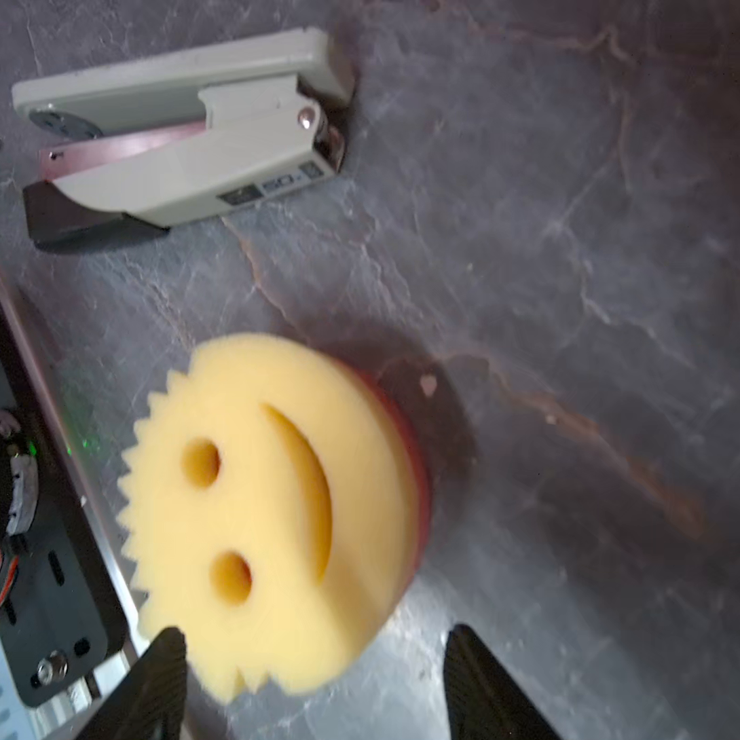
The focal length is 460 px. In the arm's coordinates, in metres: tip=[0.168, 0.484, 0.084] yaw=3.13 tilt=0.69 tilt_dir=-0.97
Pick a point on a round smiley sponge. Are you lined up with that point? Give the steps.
Round smiley sponge: at (273, 487)
Spot straight below the gripper: (359, 609)
Error right in the picture: about -0.026 m
Error up in the picture: about 0.029 m
Picture right, in the arm's axes = (cos(yaw), sin(yaw)) = (cos(3.13), sin(3.13)) = (-1.000, 0.012)
Picture up, in the arm's axes = (-sin(yaw), cos(yaw)) = (-0.012, -1.000)
Move = error right * picture right + error up * picture up = -0.026 * (-1.000, 0.012) + 0.029 * (-0.012, -1.000) = (0.026, -0.029) m
Target = tip + move = (0.168, 0.484) + (0.026, -0.029) = (0.194, 0.455) m
Length of the move = sqrt(0.026^2 + (-0.029)^2) = 0.039 m
Lined up (within 0.02 m)? 0.039 >= 0.02, so no
